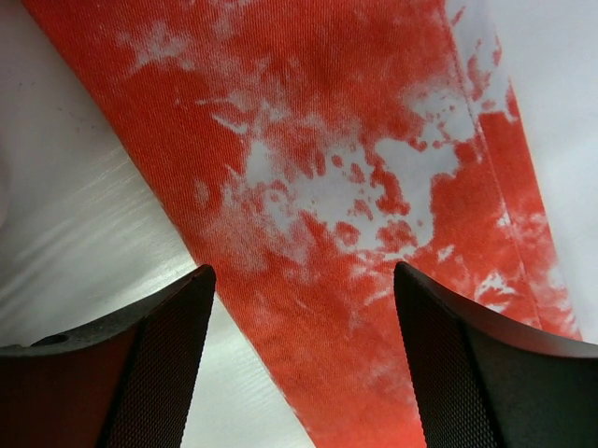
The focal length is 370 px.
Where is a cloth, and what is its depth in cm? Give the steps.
Pixel: (319, 144)
Endpoints: (188, 246), (497, 43)
Size in pixels = √((497 - 188)² + (246 - 43)²) = 370 px
Actual size ≈ 15.2 cm
Distance from the camera = focal length · actual size / size in pixels = 370 · 15.2 / 370 = 15.2 cm
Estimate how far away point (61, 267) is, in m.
0.159
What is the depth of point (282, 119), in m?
0.145
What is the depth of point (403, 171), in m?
0.158
